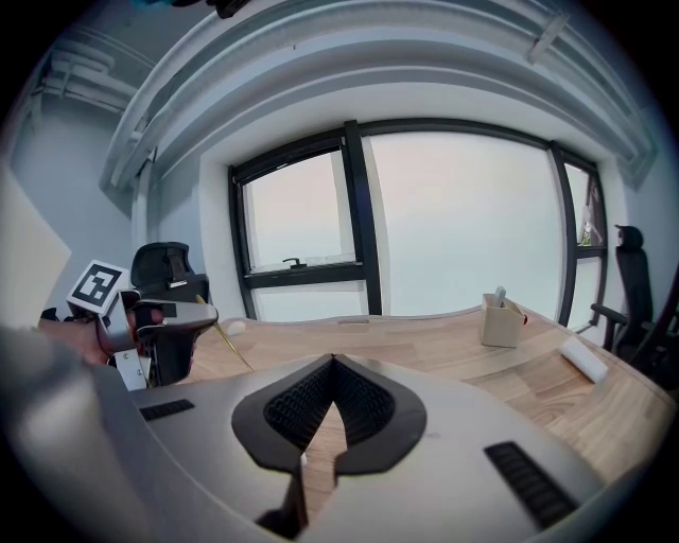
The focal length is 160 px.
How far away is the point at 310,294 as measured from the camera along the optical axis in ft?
3.264

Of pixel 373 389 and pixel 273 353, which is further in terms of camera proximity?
pixel 273 353

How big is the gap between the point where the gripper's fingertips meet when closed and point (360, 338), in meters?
0.387

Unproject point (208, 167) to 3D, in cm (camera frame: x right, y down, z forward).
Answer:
(-83.1, -68.3, 74.0)

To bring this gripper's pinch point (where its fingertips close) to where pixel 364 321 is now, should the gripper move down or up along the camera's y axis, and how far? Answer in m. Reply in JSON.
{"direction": "down", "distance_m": 0.123}

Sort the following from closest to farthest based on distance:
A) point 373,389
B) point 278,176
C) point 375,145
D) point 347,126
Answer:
1. point 373,389
2. point 347,126
3. point 375,145
4. point 278,176

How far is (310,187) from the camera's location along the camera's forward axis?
0.906m

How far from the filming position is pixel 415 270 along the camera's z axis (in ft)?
2.804

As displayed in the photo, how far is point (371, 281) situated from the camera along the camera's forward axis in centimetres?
82.1

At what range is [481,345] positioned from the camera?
303mm

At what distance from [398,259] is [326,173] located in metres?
0.666

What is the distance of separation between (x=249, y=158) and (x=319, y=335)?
1.224 metres

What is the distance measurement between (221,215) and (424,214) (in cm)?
125.0

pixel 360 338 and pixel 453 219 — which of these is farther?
pixel 453 219

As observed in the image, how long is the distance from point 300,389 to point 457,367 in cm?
35.8

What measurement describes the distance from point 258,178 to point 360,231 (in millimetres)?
818

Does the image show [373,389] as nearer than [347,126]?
Yes

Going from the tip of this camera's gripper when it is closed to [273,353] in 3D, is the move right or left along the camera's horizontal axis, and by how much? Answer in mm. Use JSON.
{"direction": "left", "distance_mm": 182}

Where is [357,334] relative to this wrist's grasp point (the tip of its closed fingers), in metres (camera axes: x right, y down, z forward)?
(0.065, 0.139, 0.380)

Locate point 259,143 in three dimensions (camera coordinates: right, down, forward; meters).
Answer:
(-0.494, -0.813, 0.776)

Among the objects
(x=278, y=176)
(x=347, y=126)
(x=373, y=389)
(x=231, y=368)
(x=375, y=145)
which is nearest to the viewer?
(x=373, y=389)

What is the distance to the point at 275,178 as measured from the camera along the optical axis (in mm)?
940

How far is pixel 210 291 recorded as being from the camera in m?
0.782

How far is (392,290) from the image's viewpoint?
89.9 centimetres

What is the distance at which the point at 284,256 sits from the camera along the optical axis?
1014mm

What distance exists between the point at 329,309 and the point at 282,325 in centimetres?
40.7

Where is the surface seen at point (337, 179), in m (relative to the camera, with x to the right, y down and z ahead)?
(-0.005, -0.556, 0.866)
